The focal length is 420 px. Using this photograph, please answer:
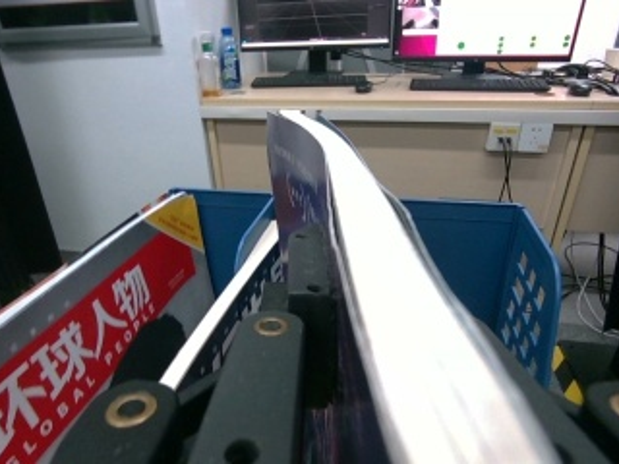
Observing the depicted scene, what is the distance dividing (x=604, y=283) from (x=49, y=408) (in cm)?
187.8

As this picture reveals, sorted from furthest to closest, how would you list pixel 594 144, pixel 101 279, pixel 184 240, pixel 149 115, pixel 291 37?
pixel 291 37, pixel 149 115, pixel 594 144, pixel 184 240, pixel 101 279

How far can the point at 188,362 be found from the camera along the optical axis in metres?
0.175

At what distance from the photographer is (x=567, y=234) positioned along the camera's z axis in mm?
1564

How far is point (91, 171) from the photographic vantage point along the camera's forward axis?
1.605 meters

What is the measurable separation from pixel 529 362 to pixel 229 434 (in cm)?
23.6

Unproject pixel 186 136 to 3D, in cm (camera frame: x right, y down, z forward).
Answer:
(-43.2, -33.6, 146.5)

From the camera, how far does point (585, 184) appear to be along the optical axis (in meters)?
1.310

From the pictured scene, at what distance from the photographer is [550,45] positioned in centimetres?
144.1

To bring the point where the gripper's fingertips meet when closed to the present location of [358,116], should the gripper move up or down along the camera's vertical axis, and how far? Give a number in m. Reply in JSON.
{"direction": "up", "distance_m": 0.366}

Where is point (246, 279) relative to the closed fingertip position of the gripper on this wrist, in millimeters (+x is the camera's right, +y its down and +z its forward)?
(-41, 19, 115)

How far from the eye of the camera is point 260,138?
4.737 ft

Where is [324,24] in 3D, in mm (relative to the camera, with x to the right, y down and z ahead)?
(54, -796, 1601)

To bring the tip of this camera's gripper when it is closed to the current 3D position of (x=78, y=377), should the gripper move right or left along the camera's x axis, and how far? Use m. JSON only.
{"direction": "left", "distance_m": 0.125}

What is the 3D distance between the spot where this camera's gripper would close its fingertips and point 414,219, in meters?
0.189

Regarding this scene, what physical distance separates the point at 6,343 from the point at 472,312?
0.940 ft

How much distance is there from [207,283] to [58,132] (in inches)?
60.62

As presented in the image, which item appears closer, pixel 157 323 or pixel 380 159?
pixel 157 323

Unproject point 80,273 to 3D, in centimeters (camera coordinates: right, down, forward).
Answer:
(-12.1, 2.2, 21.9)

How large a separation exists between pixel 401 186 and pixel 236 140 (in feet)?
1.927

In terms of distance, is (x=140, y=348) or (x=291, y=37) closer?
(x=140, y=348)

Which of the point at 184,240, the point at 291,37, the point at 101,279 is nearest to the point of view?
the point at 101,279

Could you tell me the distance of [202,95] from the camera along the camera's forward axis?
4.655 ft

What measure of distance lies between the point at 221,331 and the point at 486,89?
139.4 centimetres

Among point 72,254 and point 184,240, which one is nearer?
point 184,240

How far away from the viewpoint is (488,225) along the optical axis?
28.3cm

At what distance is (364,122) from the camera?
133.4 centimetres
